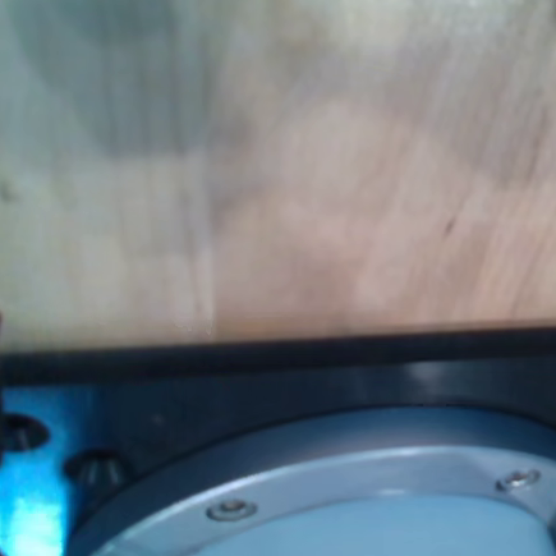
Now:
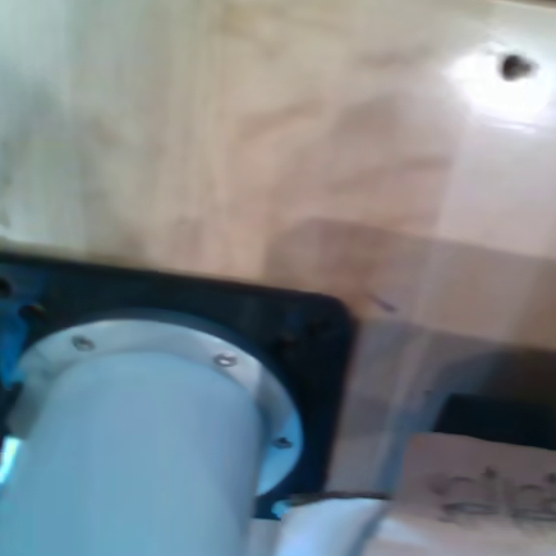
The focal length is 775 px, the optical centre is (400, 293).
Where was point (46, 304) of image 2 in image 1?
[128, 446]
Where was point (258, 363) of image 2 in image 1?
out of view
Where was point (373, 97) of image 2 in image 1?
out of view
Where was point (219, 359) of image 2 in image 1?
[507, 482]
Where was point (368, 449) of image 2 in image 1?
out of view
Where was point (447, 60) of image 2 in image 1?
out of view
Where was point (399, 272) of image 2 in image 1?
out of view
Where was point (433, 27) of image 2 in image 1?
out of view
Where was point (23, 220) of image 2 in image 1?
[57, 284]
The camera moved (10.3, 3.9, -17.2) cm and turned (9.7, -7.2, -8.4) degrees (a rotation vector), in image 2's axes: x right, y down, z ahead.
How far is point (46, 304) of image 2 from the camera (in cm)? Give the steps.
Same point in image 1: (128, 446)
Lens distortion: small
Corrected for the turn = (128, 446) rotated by (-9.7, 7.2, 8.4) degrees = (195, 544)
Shift in y = 544 - 304 = 240 px
Pixels from centre = 544 - 293 = 251 px
Depth = (focal length × move down - pixels from centre × move ahead) / shift = (775 × 3.9 - 251 × (-17.2)) / 240 = (3022.5 - (-4317.2)) / 240 = 7339.7 / 240 = 30.6 cm
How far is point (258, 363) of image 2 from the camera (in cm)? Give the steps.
Same point in image 1: out of view, so can't triangulate
Estimated depth ≈ 31.2 cm
